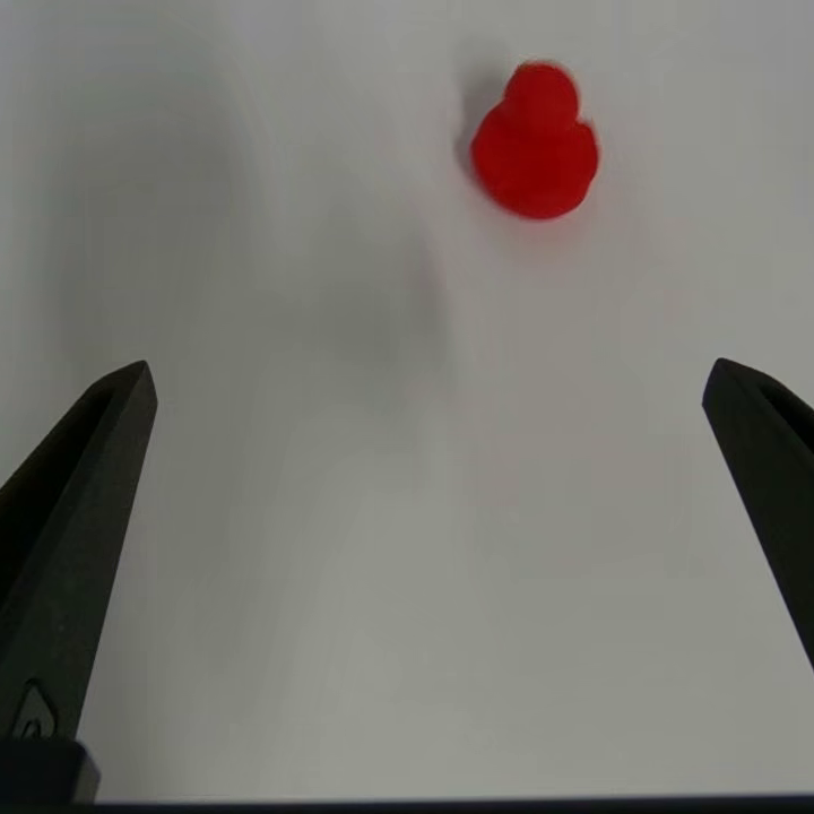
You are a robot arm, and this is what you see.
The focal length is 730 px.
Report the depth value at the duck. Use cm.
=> 25.6
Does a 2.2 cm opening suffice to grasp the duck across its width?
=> No.
